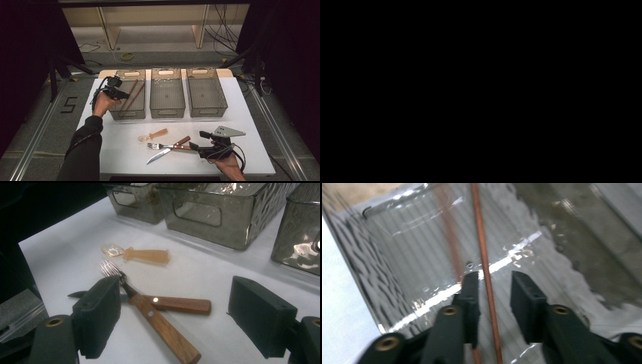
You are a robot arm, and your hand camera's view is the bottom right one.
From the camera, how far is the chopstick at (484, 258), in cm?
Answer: 18.0 centimetres
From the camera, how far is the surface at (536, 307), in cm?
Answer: 7.3 centimetres
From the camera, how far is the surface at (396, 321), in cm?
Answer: 11.3 centimetres
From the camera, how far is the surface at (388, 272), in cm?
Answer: 15.8 centimetres
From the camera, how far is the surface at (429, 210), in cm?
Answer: 20.1 centimetres
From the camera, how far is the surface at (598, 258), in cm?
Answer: 12.4 centimetres
